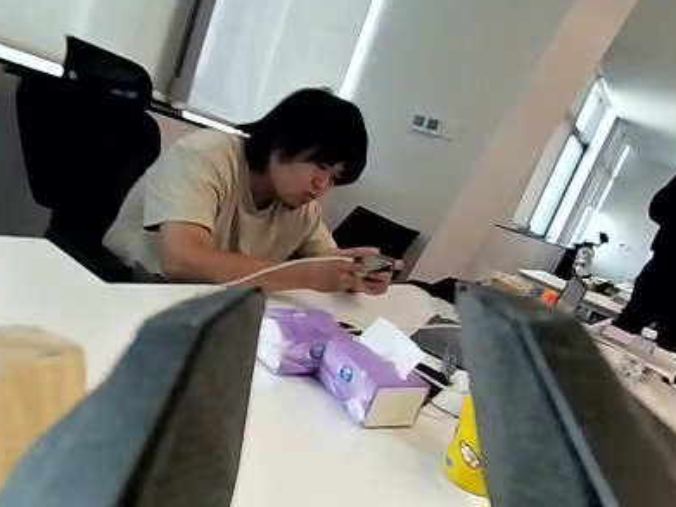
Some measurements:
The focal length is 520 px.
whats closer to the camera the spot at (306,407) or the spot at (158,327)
The spot at (158,327) is closer to the camera.
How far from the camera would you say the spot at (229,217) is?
Maybe 1.124 m.
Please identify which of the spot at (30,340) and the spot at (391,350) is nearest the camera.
Looks like the spot at (30,340).
